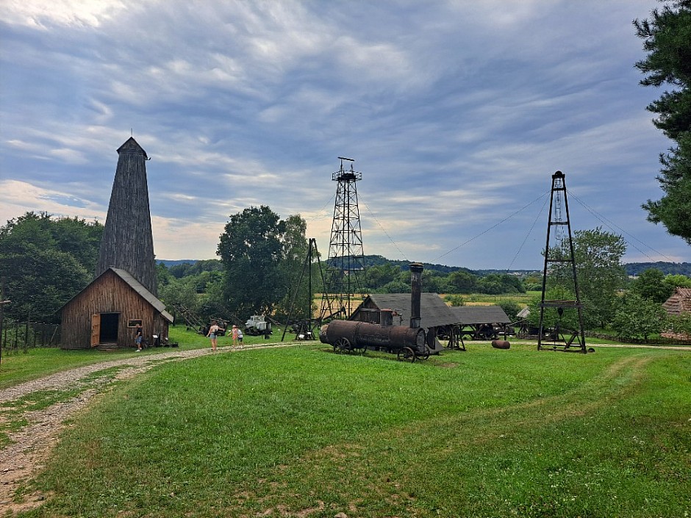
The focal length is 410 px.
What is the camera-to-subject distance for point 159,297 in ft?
169

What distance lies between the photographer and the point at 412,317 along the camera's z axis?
25938 mm

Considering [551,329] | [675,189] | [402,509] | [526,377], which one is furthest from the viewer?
[551,329]

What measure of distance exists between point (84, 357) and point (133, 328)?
527cm

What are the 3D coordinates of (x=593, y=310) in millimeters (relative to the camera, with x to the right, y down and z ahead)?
(30395, 6304, 50188)

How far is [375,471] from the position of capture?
902 centimetres

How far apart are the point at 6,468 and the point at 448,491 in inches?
370

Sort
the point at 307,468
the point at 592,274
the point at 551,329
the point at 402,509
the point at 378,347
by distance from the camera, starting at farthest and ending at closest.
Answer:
1. the point at 592,274
2. the point at 551,329
3. the point at 378,347
4. the point at 307,468
5. the point at 402,509

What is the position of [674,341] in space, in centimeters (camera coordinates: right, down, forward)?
(3119, 781, 3884)

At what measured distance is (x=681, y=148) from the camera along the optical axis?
35.6ft

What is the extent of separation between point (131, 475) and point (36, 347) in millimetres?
28070

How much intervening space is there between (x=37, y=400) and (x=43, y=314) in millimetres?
27674

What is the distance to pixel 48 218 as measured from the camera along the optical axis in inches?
2183

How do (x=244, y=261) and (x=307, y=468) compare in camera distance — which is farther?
(x=244, y=261)

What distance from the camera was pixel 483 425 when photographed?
40.5 feet

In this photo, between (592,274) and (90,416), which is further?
(592,274)

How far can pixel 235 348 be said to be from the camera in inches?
1176

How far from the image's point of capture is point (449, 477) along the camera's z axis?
868 centimetres

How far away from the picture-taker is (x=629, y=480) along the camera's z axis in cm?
827

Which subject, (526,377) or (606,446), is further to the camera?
(526,377)

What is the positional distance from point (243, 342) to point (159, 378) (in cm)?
1761

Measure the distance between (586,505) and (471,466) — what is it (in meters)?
2.40

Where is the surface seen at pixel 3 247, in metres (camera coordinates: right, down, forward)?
(-34.87, -1.20, 41.75)
